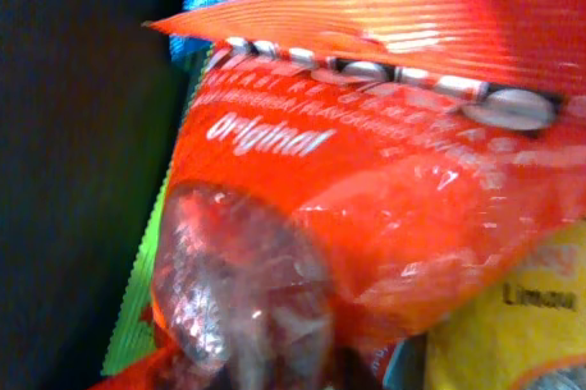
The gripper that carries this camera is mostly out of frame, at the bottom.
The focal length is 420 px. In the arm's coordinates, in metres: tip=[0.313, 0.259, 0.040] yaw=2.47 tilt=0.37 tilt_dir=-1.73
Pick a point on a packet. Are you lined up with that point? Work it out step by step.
Packet: at (563, 376)
Spot straight below the gripper: (286, 380)
Gap right in the picture ≈ 0.058 m
Gap up in the picture ≈ 0.006 m
Picture right, in the arm's axes = (cos(yaw), sin(yaw)) = (cos(2.47), sin(2.47)) = (-0.783, 0.622)
Picture up, in the arm's axes = (-sin(yaw), cos(yaw)) = (-0.622, -0.783)
Move = gap right * picture right + gap up * picture up = 0.058 * (-0.783, 0.622) + 0.006 * (-0.622, -0.783) = (-0.049, 0.031) m
New position = tip + move = (0.313, 0.259) + (-0.049, 0.031) = (0.264, 0.290) m
Length of the move = sqrt((-0.049)^2 + 0.031^2) = 0.058 m
Lined up (within 0.02 m)? 0.058 >= 0.02, so no
